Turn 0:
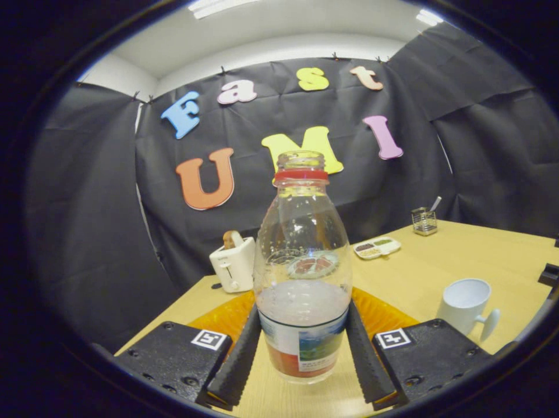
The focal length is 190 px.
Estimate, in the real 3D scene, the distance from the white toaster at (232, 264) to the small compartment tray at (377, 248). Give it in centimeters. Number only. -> 48.6
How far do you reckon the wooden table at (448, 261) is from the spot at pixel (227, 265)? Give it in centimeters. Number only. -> 63.5
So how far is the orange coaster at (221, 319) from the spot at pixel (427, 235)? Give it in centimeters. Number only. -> 74.7
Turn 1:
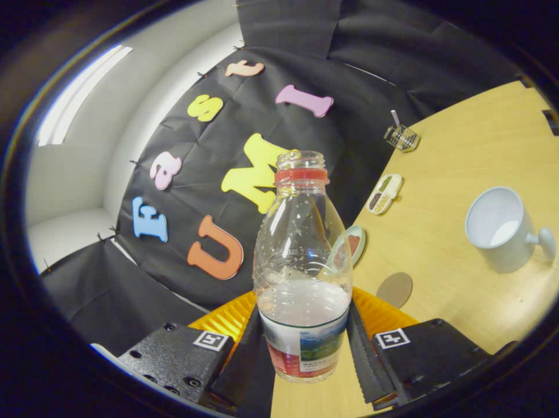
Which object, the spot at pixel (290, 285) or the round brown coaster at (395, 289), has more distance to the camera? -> round brown coaster at (395, 289)
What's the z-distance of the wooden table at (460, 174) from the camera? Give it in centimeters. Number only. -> 25.3
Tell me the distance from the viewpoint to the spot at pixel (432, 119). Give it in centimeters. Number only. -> 45.9
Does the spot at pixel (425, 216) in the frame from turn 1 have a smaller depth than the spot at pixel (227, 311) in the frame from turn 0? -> no
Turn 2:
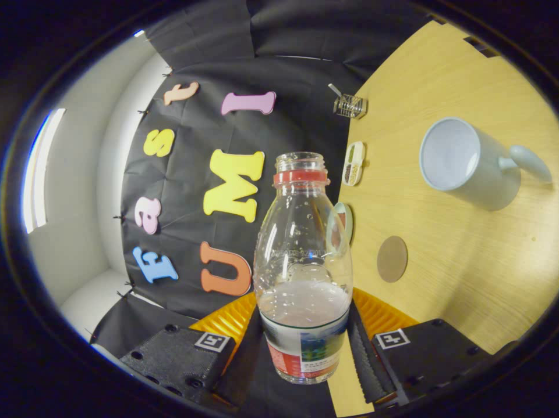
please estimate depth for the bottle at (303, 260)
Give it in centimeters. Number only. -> 8.9
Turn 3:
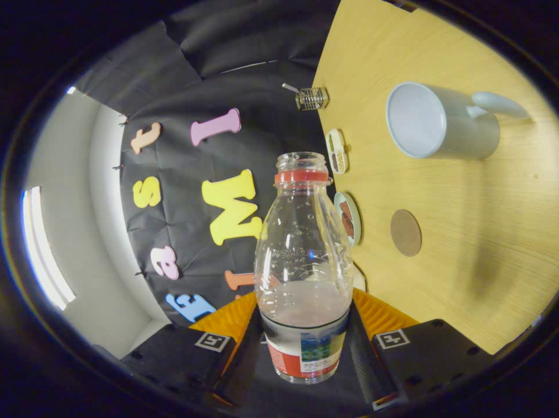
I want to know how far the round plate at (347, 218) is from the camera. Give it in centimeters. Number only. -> 54.4
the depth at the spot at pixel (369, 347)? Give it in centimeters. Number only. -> 5.6
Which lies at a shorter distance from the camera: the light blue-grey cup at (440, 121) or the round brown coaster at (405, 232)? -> light blue-grey cup
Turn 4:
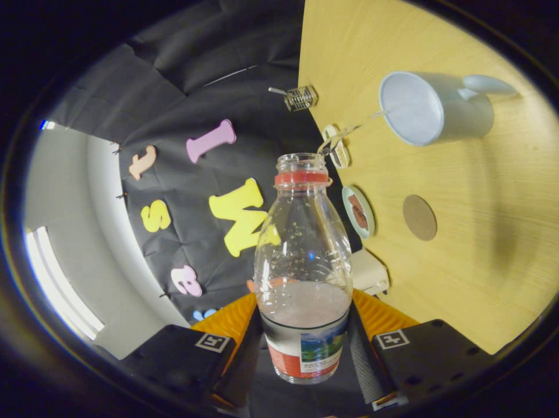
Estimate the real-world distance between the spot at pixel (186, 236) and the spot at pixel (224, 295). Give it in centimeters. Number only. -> 45.2
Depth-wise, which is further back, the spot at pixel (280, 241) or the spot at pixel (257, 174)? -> spot at pixel (257, 174)
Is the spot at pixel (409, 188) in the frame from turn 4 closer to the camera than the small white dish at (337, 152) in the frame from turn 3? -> yes
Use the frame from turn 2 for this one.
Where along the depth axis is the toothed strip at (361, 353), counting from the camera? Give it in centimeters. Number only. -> 5.7
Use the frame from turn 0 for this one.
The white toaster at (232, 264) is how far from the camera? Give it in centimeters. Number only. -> 55.3
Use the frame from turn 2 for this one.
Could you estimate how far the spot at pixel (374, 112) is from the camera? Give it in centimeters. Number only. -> 45.5
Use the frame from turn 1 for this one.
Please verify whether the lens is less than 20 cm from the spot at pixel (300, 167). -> yes
